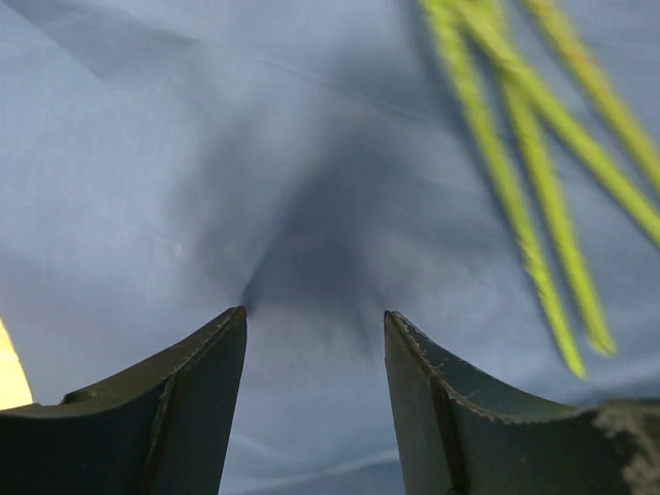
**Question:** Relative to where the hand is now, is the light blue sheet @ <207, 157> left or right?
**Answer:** left

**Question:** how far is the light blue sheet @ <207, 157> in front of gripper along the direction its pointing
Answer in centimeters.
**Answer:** 4.2 cm

